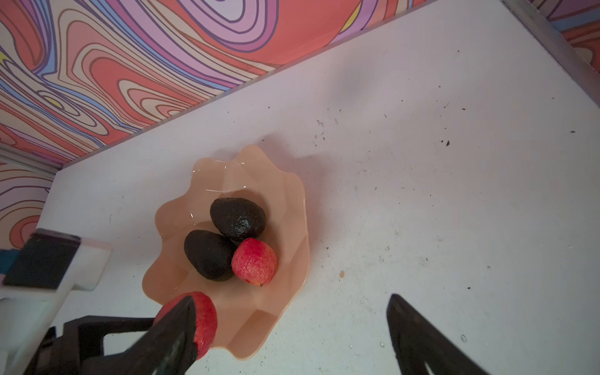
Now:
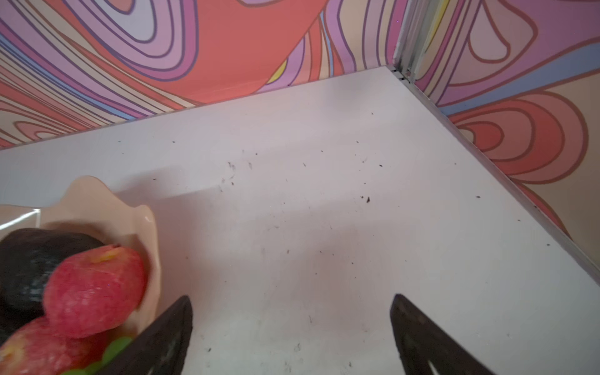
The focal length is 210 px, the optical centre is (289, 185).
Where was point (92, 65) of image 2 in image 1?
[198, 50]
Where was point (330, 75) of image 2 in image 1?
[409, 7]
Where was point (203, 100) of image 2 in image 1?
[282, 62]
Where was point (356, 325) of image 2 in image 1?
[433, 237]
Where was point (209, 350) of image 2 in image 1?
[328, 249]
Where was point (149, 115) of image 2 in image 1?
[240, 84]
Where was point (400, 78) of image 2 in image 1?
out of view
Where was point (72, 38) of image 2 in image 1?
[185, 32]
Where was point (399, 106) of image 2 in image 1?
[493, 35]
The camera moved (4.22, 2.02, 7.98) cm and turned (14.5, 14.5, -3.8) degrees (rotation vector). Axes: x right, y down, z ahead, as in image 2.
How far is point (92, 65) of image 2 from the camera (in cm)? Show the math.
Match in image 1: (198, 50)
Lens distortion: small, but non-square pixels can throw off triangulation
Depth by eye ≈ 34.1 cm
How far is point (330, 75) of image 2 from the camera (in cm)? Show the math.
Match in image 1: (409, 7)
Lens distortion: small, but non-square pixels can throw off triangulation
Depth by eye ≈ 42.4 cm
